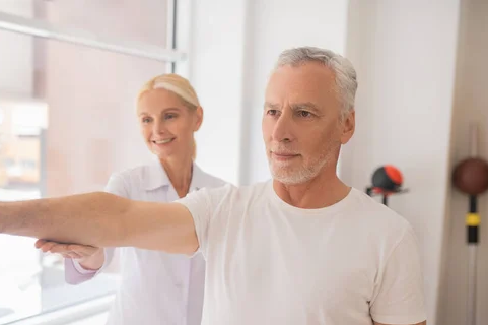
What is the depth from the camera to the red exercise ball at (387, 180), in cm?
281.1
